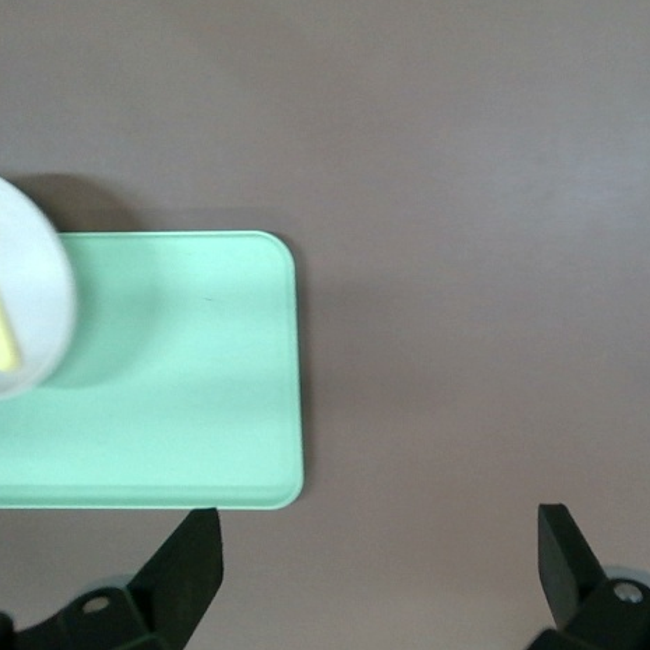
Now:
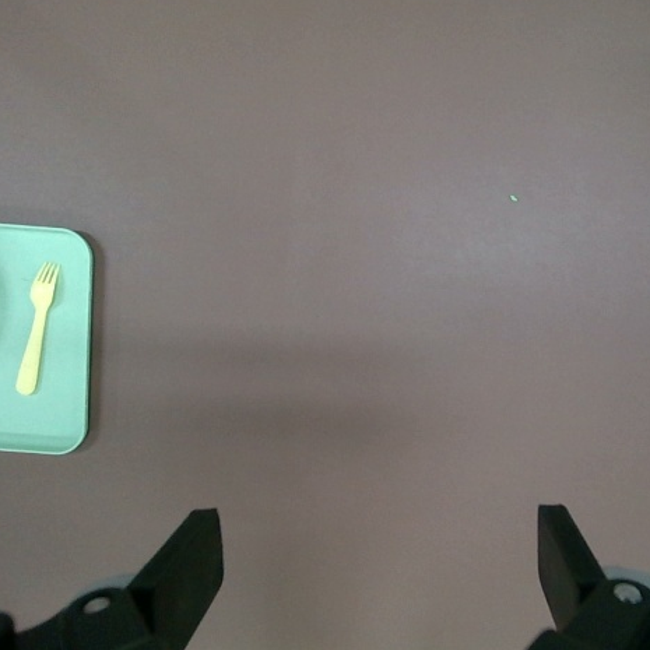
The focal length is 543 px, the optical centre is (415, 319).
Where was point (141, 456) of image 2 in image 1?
[370, 501]
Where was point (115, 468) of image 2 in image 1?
[339, 518]
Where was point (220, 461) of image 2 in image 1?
[467, 500]
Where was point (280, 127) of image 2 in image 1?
[528, 73]
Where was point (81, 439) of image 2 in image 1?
[298, 488]
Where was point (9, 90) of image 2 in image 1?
[169, 57]
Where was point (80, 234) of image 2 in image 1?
[277, 236]
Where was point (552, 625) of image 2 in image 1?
on the gripper
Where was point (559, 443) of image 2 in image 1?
out of view
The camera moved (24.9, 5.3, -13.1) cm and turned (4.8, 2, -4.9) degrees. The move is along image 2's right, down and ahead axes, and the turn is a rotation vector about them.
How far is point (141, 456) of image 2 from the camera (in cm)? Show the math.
Match in image 1: (370, 501)
Lens distortion: small
With the camera's turn undone = (370, 501) rotated by (-4.8, -2, 4.9) degrees = (331, 548)
Disparity in x = 331 - 141 = 190 px
Pixels from centre = 331 - 415 = -84 px
Depth = (focal length · move right - pixels from centre · move ahead) / disparity = (543 · 24.9 - (-84) · (-13.1)) / 190 = (13520.7 - 1100.4) / 190 = 12420.3 / 190 = 65.4 cm
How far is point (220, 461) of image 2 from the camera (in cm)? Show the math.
Match in image 1: (467, 500)
Lens distortion: small
With the camera's turn undone = (467, 500) rotated by (-4.8, -2, 4.9) degrees = (431, 555)
Disparity in x = 431 - 220 = 211 px
Pixels from centre = 431 - 415 = 16 px
Depth = (focal length · move right - pixels from centre · move ahead) / disparity = (543 · 24.9 - 16 · (-13.1)) / 211 = (13520.7 - (-209.6)) / 211 = 13730.3 / 211 = 65.1 cm
